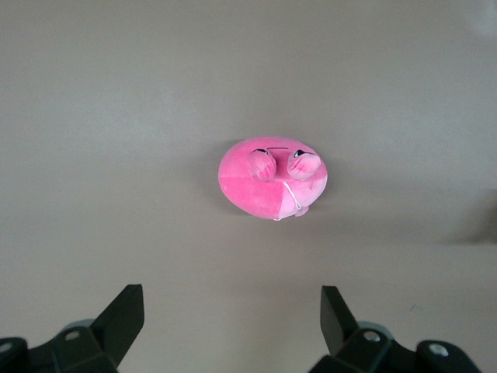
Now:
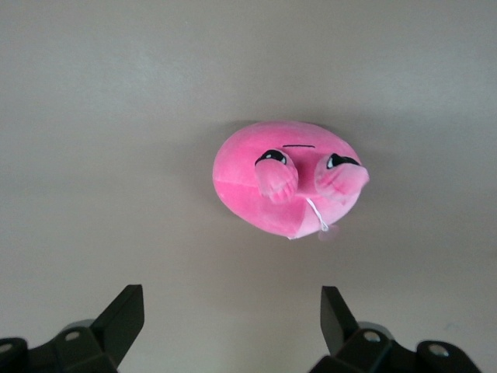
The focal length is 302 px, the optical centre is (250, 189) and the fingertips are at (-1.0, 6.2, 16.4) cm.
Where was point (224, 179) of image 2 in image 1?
[227, 175]
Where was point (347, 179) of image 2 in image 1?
[306, 162]
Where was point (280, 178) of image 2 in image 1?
[263, 161]
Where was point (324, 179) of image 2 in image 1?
[292, 163]
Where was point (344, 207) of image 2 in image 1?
[312, 191]
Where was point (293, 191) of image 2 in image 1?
[273, 172]
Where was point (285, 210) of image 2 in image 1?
[269, 192]
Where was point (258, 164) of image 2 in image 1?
[249, 155]
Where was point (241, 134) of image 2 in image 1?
[238, 144]
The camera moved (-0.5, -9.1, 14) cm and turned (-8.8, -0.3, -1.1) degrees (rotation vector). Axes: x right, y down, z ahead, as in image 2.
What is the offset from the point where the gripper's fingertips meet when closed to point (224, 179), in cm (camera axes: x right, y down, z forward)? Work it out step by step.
Match in image 1: (227, 175)
Lens distortion: small
With the camera's turn undone = (227, 175) rotated by (8.8, 0.3, 1.1) degrees = (229, 127)
Parallax in y = 127 - 179 = -52 px
Pixels from centre = 127 - 189 = -62 px
Depth = (focal length * move down - pixels from centre * move ahead) / parallax = (302 * (-9.1) - (-62) * 14) / (-52) = (-2748.2 - (-868)) / (-52) = -1880.2 / (-52) = 36.2 cm
Right of the camera = (x - centre x) * depth / focal length = (224 - 250) * 36.2 / 302 = -3.1 cm
Down from the camera = (y - centre y) * depth / focal length = (179 - 189) * 36.2 / 302 = -1.2 cm
Offset = (right, down, depth) - fingertips = (-3.1, -1.2, 36.2) - (-1.0, 6.2, 16.4) = (-2.1, -7.4, 19.8) cm
Between the fingers? no
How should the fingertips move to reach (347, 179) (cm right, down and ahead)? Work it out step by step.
Match in image 1: (306, 162)
Lens distortion: small
With the camera's turn undone = (306, 162) rotated by (8.8, 0.3, 1.1) degrees = (310, 115)
Parallax in y = 115 - 179 = -64 px
Pixels from centre = 115 - 189 = -74 px
Depth = (focal length * move down - pixels from centre * move ahead) / parallax = (302 * (-9.1) - (-74) * 14) / (-64) = (-2748.2 - (-1036)) / (-64) = -1712.2 / (-64) = 26.8 cm
Right of the camera = (x - centre x) * depth / focal length = (347 - 250) * 26.8 / 302 = 8.6 cm
Down from the camera = (y - centre y) * depth / focal length = (179 - 189) * 26.8 / 302 = -0.9 cm
Offset = (right, down, depth) - fingertips = (8.6, -0.9, 26.8) - (-1.0, 6.2, 16.4) = (9.6, -7.1, 10.4) cm
Between the fingers? no
